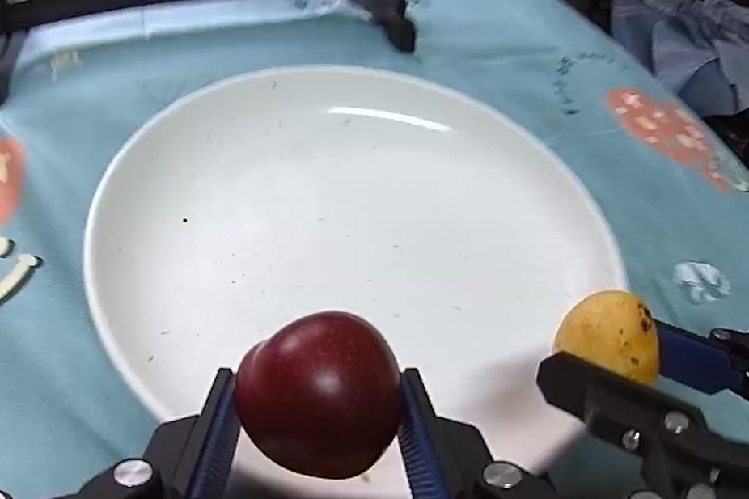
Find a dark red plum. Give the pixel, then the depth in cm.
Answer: <318, 394>, 10 cm
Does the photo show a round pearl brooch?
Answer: no
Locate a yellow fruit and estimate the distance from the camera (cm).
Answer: <609, 331>, 13 cm
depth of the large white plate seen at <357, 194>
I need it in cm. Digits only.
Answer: 27
